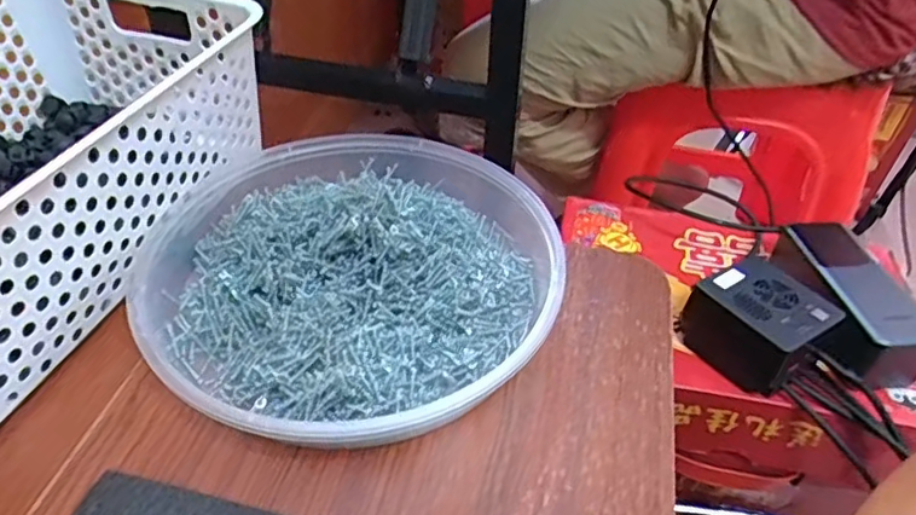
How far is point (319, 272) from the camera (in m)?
0.370
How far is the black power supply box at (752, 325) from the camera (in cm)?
47.6
